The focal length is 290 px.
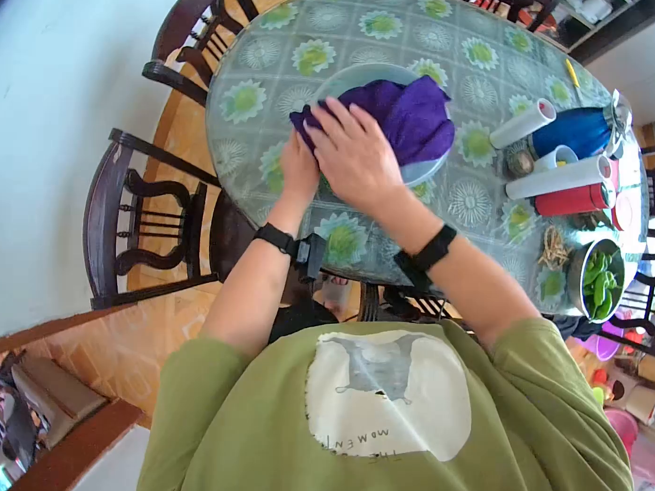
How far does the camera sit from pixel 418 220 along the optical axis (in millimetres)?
348

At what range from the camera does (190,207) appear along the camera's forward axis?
87.5cm

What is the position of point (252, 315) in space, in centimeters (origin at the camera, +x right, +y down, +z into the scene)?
(-9.7, 8.8, 35.3)

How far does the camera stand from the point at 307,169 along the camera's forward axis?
0.423 meters

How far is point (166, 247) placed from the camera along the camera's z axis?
4.516ft

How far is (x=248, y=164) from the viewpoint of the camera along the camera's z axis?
0.612 metres

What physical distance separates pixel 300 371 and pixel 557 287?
0.717m

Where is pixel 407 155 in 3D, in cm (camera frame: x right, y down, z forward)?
(10.9, -12.7, 38.2)

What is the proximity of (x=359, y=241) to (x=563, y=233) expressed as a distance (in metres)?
0.553

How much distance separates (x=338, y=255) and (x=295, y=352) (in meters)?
0.347

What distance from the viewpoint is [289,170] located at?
41.9cm

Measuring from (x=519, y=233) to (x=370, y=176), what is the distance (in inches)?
18.28

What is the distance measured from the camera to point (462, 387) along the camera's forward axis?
20.7 centimetres

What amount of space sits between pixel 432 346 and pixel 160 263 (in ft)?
2.805

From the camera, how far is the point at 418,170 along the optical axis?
47.6 cm

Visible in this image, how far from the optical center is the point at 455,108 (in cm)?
59.5

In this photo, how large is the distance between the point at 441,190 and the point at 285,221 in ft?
1.231

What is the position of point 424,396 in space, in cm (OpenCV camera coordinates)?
(7.9, 12.8, 21.1)
